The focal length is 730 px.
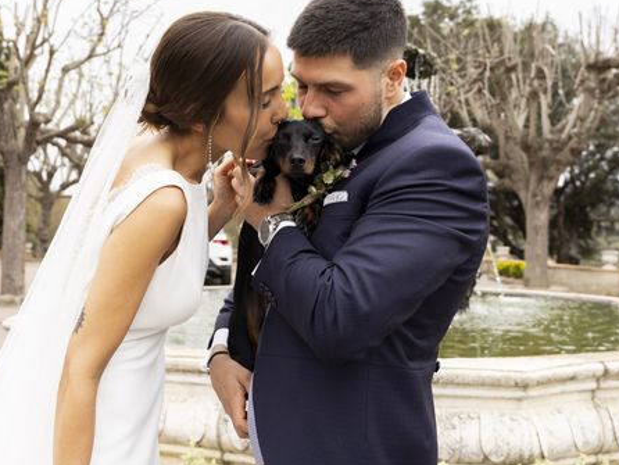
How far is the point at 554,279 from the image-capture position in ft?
80.5

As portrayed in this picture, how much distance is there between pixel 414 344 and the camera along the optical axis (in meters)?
1.82

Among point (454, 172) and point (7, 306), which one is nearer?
point (454, 172)

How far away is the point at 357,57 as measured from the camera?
1862 millimetres

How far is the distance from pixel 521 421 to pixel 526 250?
20633 millimetres

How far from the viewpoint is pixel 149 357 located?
2.07 meters

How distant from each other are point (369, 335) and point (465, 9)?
3264 centimetres

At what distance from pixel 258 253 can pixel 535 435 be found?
248 cm

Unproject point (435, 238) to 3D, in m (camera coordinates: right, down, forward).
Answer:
(0.28, 0.01, 1.67)

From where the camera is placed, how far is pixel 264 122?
6.73 ft

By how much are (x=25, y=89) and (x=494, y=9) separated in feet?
74.9

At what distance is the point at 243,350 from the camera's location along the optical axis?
92.3 inches

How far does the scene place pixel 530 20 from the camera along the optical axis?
85.5 feet

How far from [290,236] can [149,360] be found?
0.63 metres

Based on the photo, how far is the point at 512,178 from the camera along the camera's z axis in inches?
955

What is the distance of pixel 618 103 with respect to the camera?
104ft

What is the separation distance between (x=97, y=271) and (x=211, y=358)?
678 mm

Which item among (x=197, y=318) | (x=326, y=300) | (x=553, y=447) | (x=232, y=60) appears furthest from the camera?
(x=197, y=318)

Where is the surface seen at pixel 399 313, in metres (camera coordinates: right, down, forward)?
(0.20, 0.18, 1.62)

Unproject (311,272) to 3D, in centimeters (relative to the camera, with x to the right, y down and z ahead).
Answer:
(0, 9, 163)

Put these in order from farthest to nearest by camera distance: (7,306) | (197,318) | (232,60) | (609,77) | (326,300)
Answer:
(609,77), (7,306), (197,318), (232,60), (326,300)

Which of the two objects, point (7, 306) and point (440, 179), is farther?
point (7, 306)

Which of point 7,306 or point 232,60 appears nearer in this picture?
point 232,60
